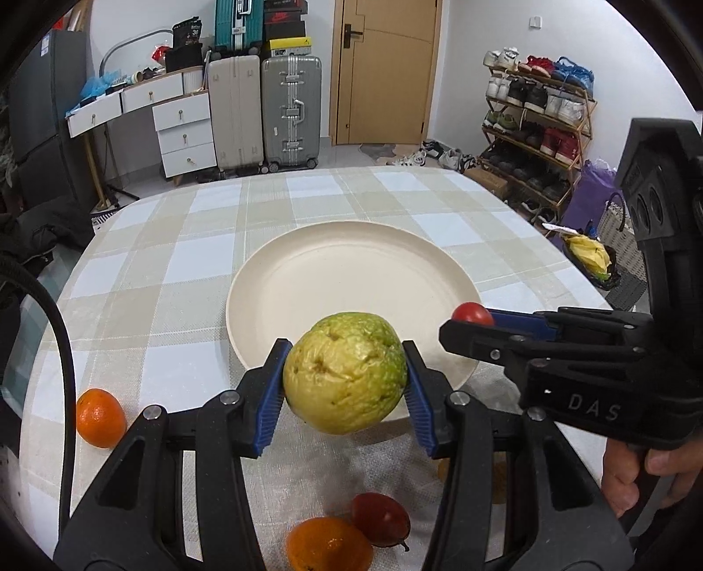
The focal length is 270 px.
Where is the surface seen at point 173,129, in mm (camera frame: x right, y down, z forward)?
(-1157, -989, 1362)

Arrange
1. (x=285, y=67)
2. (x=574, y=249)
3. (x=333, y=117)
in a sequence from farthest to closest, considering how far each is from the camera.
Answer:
(x=333, y=117), (x=285, y=67), (x=574, y=249)

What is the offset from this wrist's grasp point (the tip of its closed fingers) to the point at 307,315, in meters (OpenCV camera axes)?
(-0.031, -0.002, 0.094)

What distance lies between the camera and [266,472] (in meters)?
0.13

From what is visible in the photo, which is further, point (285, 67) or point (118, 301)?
point (285, 67)

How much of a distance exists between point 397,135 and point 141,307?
331.5 centimetres

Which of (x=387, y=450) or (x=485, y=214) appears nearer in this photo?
(x=387, y=450)

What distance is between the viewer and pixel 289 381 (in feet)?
0.30

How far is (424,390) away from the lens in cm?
8.0

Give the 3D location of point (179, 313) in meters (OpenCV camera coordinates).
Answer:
(-0.155, 0.036, 0.219)

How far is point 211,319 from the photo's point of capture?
21.9cm

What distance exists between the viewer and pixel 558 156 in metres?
1.07

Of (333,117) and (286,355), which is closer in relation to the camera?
(286,355)

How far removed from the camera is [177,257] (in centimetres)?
27.5

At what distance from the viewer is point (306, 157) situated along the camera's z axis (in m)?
1.90

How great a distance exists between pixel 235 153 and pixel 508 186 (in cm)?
194.2

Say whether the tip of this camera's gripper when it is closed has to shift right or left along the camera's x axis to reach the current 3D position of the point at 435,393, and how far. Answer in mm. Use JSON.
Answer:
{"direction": "right", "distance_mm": 29}

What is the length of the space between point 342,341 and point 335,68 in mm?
2959

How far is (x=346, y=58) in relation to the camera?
6.880ft

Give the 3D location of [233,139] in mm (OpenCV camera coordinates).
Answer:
(-777, -953, 1598)

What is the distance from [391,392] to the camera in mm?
89

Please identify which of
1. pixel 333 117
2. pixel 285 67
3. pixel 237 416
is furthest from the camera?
pixel 333 117

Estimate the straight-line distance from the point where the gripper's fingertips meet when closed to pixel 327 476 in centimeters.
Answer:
9.1

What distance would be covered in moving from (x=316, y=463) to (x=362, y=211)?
302 millimetres

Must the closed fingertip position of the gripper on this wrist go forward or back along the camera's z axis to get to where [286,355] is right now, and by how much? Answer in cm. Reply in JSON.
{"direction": "back", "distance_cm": 2.7}

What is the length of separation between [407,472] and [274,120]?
1985 millimetres
